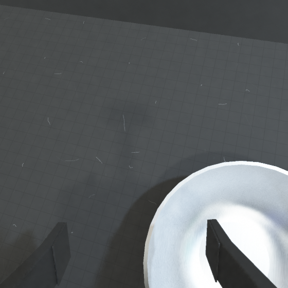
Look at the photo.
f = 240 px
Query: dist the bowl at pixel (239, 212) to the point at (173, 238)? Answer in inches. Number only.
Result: 2.8
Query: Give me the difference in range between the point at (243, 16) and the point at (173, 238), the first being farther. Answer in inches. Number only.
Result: 13.3
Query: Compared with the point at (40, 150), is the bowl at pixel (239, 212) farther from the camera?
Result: No
